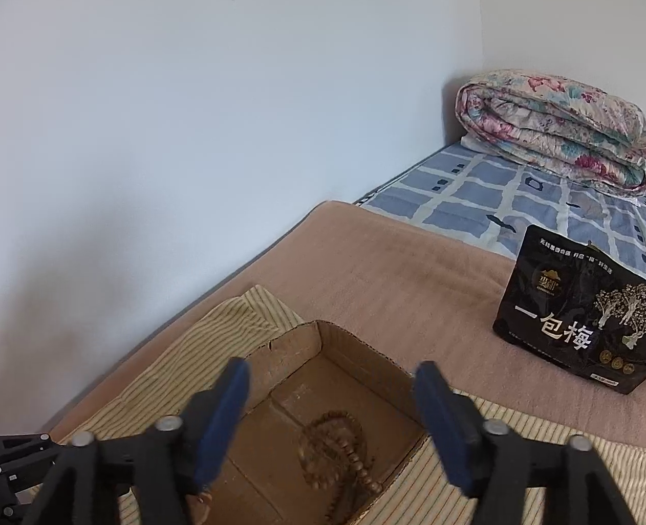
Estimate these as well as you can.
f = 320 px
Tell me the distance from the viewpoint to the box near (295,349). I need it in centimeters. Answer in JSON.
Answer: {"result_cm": 33.1}
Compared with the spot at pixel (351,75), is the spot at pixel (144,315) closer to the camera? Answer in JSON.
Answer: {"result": true}
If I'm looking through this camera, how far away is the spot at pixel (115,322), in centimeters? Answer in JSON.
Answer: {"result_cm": 37.6}
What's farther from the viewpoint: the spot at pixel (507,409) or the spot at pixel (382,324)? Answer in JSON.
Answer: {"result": "spot at pixel (382,324)"}
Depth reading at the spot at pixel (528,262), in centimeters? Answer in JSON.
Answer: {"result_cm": 30.2}
